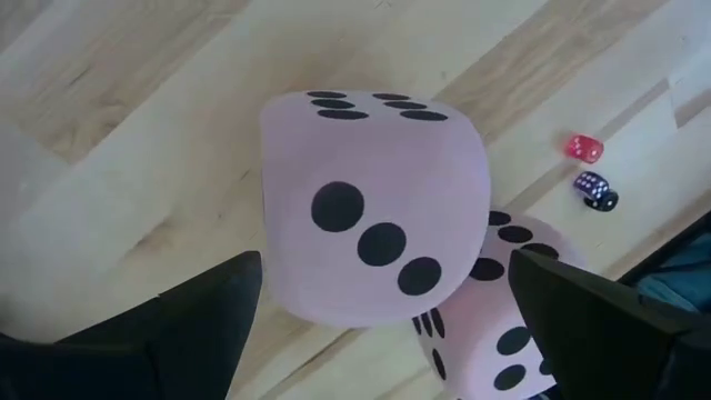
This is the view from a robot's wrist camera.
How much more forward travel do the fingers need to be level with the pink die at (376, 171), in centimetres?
Around 1.0 centimetres forward.
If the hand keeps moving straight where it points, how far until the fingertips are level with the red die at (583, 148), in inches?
4.7 inches or so.
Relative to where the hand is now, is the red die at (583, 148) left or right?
right
